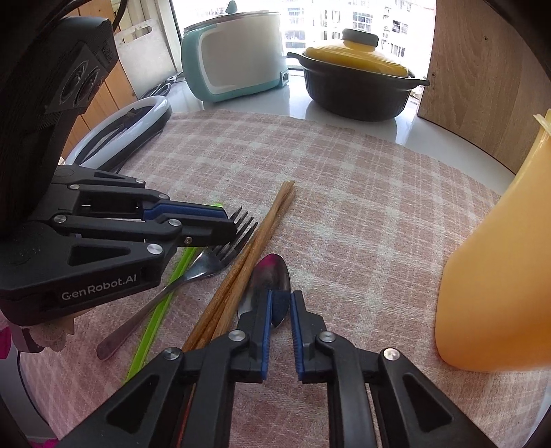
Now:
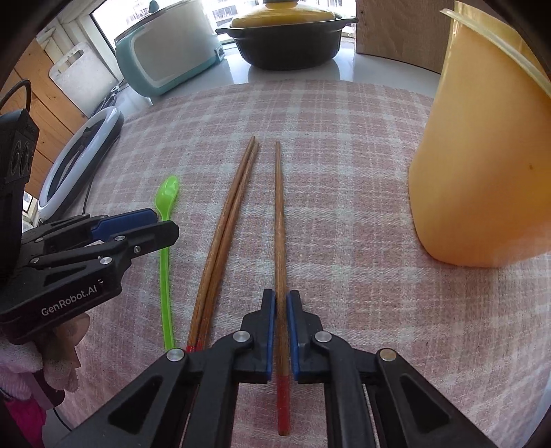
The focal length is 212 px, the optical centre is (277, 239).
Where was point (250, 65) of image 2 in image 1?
[311, 101]
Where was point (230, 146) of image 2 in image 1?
[274, 187]
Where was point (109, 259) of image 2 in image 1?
moved
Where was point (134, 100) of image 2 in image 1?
[187, 97]
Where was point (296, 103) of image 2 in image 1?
[352, 159]
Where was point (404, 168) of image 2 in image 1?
[441, 260]
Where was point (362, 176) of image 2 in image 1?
[399, 262]
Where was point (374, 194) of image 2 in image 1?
[406, 285]
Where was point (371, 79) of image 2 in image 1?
[428, 150]
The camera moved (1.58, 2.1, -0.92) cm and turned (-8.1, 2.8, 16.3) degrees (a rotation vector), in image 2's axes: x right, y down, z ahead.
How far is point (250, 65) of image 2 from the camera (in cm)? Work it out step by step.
In image 1: (311, 101)
Lens distortion: too large to triangulate
Estimated depth ≈ 24.1 cm
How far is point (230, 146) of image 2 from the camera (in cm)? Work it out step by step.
In image 1: (274, 187)
Lens distortion: too large to triangulate
Estimated depth ≈ 17.8 cm
